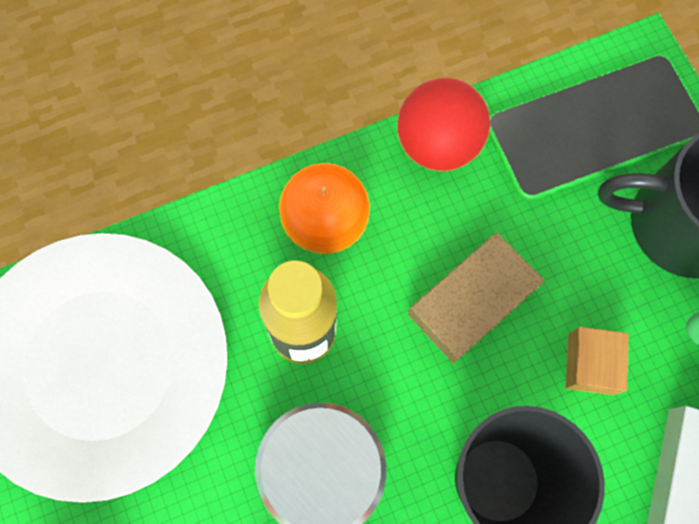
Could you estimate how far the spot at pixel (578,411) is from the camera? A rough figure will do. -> 0.55 meters.
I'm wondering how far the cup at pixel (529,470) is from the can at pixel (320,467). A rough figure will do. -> 0.14 meters.
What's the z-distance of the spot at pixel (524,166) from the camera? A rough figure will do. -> 0.59 meters.
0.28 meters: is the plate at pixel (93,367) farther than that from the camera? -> Yes.
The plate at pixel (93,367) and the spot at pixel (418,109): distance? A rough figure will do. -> 0.29 meters.
